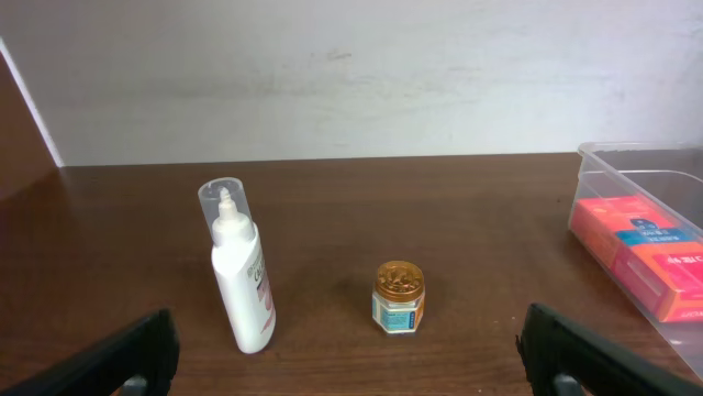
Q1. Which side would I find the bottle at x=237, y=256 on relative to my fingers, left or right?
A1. left

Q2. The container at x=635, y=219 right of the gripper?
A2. yes

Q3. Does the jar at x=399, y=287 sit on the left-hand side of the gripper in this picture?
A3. no

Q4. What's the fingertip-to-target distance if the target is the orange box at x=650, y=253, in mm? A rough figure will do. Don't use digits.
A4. three hundred twenty-four millimetres

